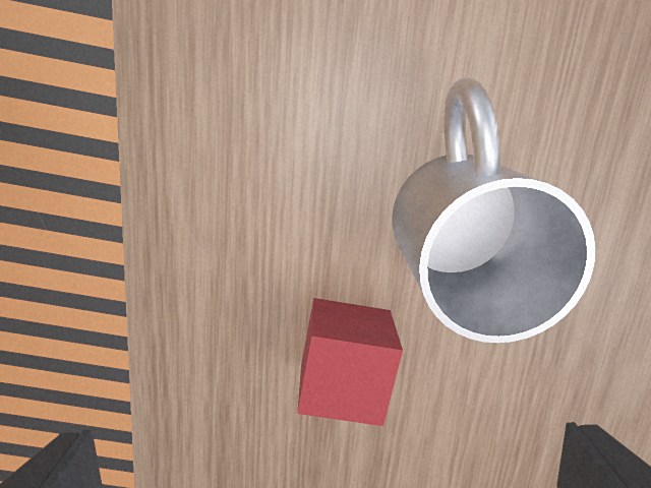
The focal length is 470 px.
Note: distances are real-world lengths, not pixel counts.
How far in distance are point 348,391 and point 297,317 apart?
5.5 centimetres

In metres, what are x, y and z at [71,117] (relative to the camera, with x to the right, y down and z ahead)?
(-0.127, -0.064, 0.236)

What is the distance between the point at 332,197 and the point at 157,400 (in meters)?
0.164

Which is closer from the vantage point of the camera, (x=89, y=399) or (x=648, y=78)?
(x=648, y=78)

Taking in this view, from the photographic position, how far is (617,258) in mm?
260

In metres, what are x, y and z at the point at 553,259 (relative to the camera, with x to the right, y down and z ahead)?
(0.099, 0.007, 0.204)

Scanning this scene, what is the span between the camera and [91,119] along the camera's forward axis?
0.236m

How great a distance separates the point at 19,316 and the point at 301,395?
0.559ft

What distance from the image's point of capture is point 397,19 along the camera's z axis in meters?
0.223

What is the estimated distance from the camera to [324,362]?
228mm

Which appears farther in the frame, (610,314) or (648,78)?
(610,314)

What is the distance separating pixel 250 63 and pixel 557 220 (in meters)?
0.158

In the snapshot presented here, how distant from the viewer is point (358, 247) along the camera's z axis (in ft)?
0.843

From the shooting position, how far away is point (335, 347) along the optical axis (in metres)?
0.225

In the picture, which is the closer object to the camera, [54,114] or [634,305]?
[54,114]

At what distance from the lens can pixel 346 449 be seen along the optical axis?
11.72 inches

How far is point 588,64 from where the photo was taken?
229 millimetres
